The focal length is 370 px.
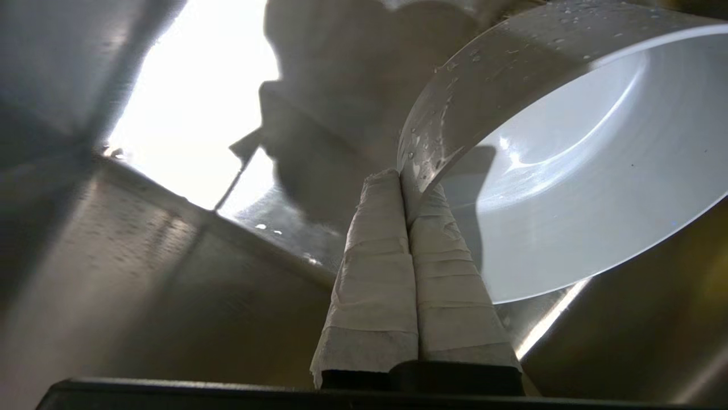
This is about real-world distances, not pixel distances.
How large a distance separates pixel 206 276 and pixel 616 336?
0.419 m

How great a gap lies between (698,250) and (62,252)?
0.561m

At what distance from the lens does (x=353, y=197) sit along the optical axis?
13.09 inches

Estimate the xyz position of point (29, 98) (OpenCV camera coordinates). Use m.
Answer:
(-0.228, -0.073, 0.246)

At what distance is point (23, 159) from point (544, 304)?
1.592 feet

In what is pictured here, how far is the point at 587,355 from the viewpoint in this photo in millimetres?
402

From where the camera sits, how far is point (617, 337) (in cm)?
39.0

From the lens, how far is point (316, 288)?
0.336 metres

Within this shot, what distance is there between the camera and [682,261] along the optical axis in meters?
0.363

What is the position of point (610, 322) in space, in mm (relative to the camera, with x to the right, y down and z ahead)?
(265, 125, 393)

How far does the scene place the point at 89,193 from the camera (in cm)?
27.2

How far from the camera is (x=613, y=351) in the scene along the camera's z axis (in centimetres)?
39.1

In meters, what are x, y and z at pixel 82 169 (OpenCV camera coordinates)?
(-0.209, -0.027, 0.268)

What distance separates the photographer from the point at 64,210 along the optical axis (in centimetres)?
26.9

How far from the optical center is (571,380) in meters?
0.406
